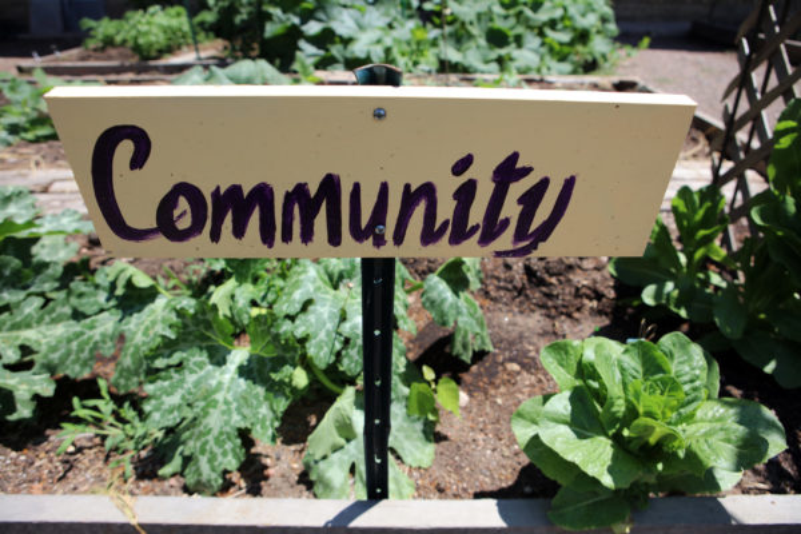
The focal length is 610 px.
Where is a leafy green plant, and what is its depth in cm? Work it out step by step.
Position in the image: (637, 429)
Edges: (514, 431), (778, 423)
Span in the image = √((778 - 514)² + (431 - 423)²) = 264 px
Actual span ≈ 27.9 cm
Distance from the camera = focal length × actual span / span in the image = 610 × 27.9 / 264 = 64.5 cm
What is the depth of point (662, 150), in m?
0.480
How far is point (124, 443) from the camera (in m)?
0.807
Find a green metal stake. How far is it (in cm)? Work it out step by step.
Position in the image: (378, 330)
Edges: (378, 66), (378, 498)
Span in the image = 498 - 66 = 432 px
Actual span ≈ 42.4 cm
Distance from the camera = focal length × actual span / span in the image = 610 × 42.4 / 432 = 59.9 cm
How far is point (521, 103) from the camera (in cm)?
45.1
